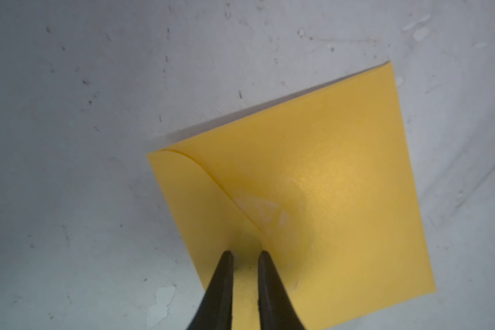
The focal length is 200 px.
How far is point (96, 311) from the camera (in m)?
0.122
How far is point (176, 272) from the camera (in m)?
0.113
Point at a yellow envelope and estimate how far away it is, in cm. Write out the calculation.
Position in the image: (295, 182)
Edge pixels: (192, 259), (413, 176)
Apparent size = √((413 − 192)² + (259 − 176)²) = 236 px
Real size ≈ 11.5 cm
Depth = focal length × real size / apparent size = 200 × 11.5 / 236 = 9.7 cm
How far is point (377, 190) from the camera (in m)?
0.096
